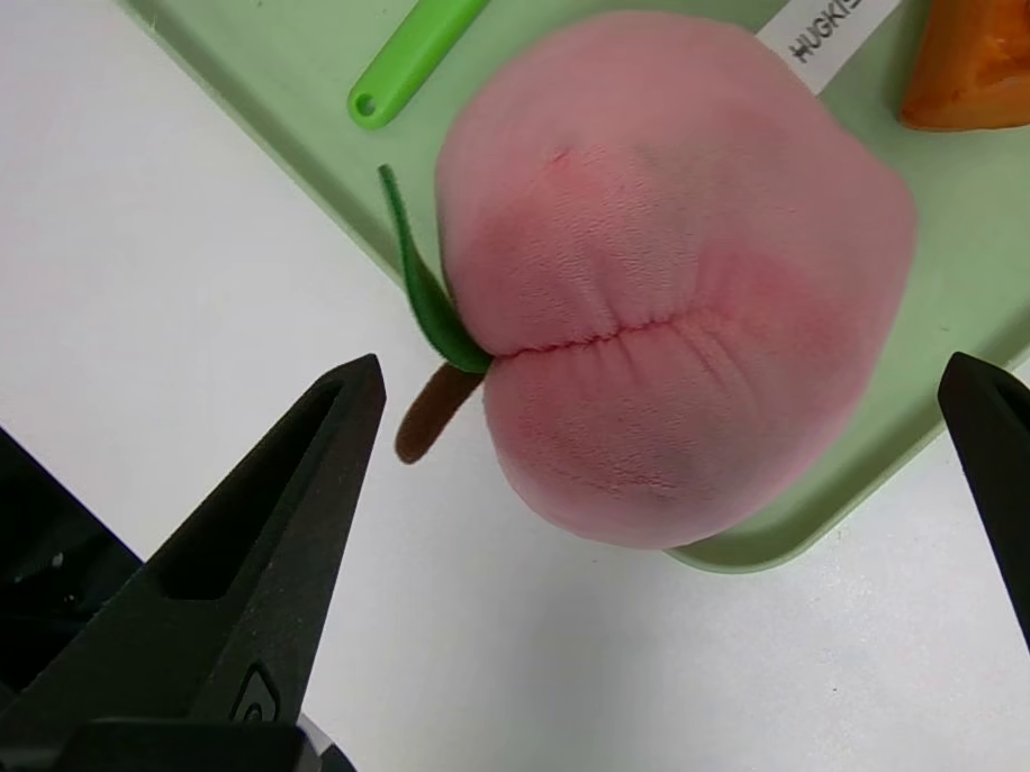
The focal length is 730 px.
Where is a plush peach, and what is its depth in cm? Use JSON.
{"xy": [677, 226], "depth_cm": 13.9}
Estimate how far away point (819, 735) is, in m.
0.25
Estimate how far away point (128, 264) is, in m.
0.24
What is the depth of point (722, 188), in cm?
14.1
